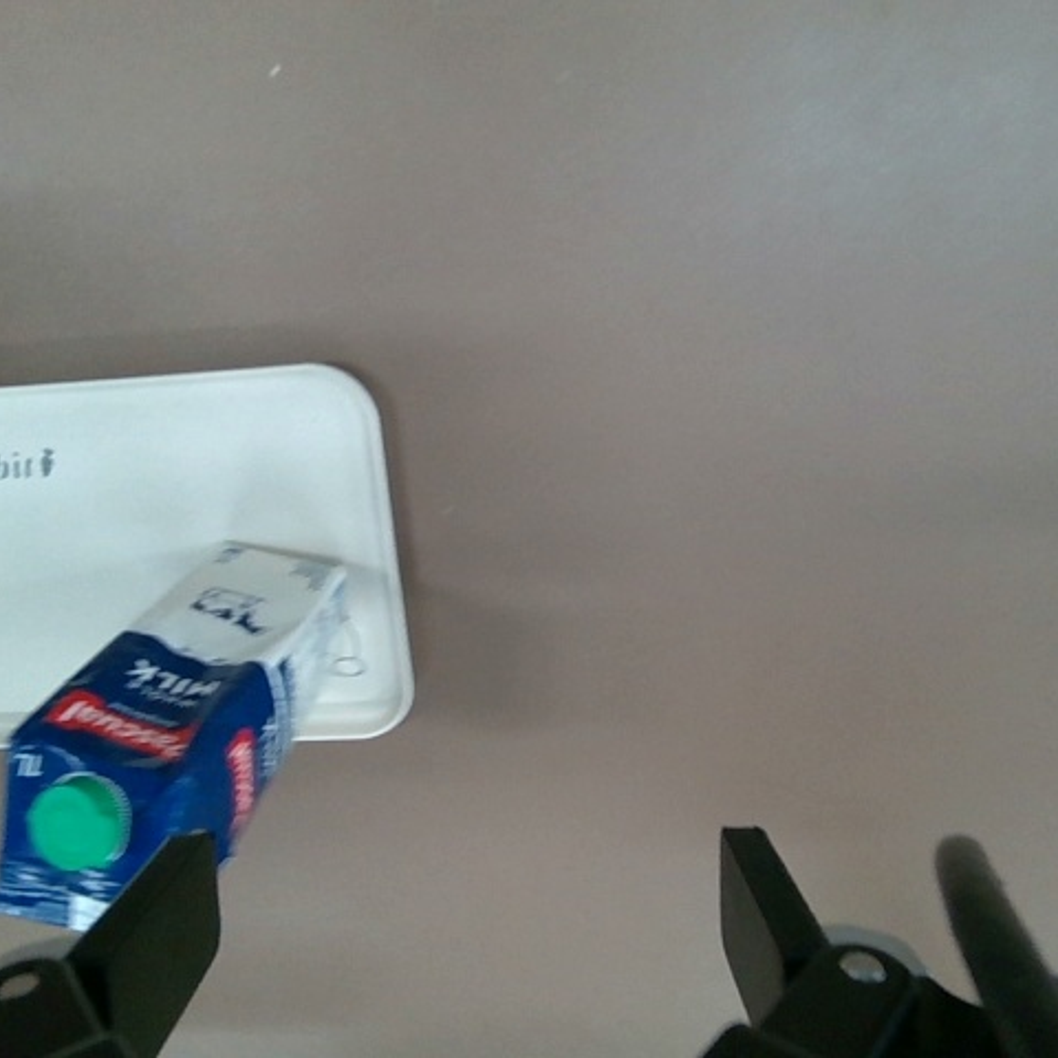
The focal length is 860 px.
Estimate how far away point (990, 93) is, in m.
0.387
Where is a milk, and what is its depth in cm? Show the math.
Location: (168, 704)
Edge pixels: (67, 682), (263, 788)
Size in pixels = √((263 - 67)² + (788 - 682)²) = 223 px
Physical size ≈ 9.1 cm
Distance = focal length · physical size / size in pixels = 860 · 9.1 / 223 = 35.1 cm
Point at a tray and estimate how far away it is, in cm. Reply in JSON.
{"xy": [82, 508], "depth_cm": 47.9}
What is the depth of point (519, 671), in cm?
49.6
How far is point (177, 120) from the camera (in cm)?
41.5
